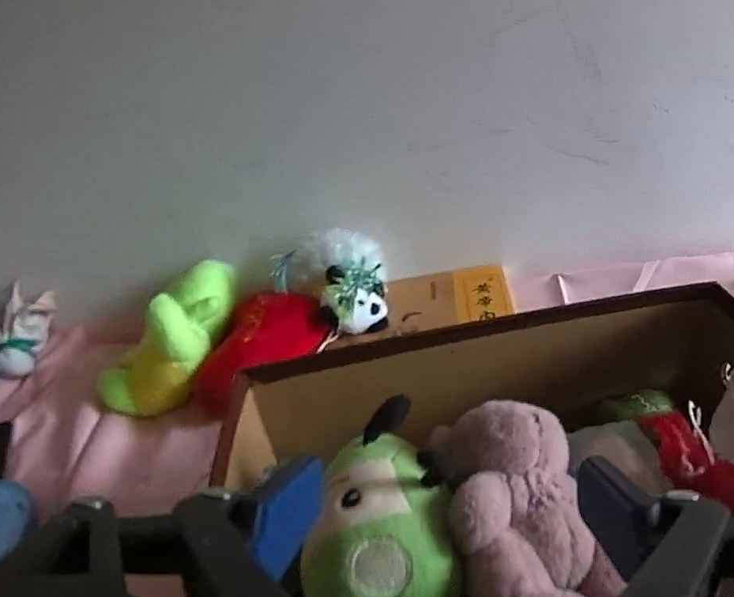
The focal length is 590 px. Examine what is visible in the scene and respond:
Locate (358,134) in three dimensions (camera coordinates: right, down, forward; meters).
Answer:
(-0.011, -0.159, 0.563)

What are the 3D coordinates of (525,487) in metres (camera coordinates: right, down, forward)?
(0.069, 0.083, 0.244)

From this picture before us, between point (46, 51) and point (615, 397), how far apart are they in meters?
0.644

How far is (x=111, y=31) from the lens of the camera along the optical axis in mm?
524

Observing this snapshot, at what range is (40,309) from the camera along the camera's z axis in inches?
25.73

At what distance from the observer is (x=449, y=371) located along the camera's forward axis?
14.08 inches

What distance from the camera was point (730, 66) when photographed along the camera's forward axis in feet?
1.600

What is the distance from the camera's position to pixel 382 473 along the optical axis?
10.05 inches

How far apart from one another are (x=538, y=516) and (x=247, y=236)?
0.468m

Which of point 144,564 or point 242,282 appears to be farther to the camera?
point 242,282

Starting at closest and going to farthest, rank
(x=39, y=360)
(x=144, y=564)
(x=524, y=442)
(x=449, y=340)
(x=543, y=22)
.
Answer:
(x=144, y=564)
(x=524, y=442)
(x=449, y=340)
(x=543, y=22)
(x=39, y=360)

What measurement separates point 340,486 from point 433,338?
12.6cm

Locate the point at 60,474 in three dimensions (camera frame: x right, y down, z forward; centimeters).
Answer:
(-27.8, 15.0, 45.8)

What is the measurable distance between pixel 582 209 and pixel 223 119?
0.378 m

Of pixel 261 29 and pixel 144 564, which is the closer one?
pixel 144 564

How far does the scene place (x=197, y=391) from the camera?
50.6 cm

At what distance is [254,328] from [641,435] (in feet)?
1.116

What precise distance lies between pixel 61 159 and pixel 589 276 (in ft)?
1.959

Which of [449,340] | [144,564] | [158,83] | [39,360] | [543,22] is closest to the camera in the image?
[144,564]

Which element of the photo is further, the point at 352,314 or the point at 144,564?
the point at 352,314

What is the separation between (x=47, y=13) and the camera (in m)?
0.515

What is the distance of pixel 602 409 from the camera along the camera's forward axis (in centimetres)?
36.6

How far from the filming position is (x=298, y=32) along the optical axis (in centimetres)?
52.0
